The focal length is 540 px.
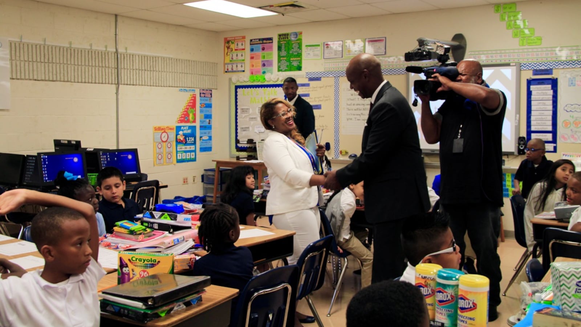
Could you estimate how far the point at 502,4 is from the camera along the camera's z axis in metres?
6.55

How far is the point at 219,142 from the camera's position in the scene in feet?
30.4

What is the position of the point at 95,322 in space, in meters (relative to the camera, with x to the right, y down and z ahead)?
(-0.68, 0.56, 1.91)

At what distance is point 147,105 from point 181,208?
4642 millimetres

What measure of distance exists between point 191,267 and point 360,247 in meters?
1.93

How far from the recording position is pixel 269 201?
12.1 feet

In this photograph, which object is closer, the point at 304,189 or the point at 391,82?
the point at 304,189

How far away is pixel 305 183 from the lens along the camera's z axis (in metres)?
3.41

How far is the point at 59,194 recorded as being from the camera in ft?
12.5

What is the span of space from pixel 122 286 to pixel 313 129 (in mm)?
4864

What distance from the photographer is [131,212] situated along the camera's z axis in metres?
4.13

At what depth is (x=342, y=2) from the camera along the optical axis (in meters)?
6.68

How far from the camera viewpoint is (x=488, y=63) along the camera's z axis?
6.67 meters

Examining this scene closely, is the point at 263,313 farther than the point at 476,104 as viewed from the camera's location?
No

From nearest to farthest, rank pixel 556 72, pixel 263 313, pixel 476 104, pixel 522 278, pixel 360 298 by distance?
pixel 360 298, pixel 263 313, pixel 476 104, pixel 522 278, pixel 556 72

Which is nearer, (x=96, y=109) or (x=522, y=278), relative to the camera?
(x=522, y=278)

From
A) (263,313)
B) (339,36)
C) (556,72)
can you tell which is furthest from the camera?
(339,36)

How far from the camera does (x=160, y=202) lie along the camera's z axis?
747 centimetres

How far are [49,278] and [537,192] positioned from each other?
13.3ft

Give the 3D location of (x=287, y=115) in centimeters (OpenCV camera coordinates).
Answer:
(-2, -32, 362)

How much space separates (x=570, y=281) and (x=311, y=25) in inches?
269

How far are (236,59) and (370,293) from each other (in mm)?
7995

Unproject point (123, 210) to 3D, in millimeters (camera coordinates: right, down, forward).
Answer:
(-1251, 353, 4082)
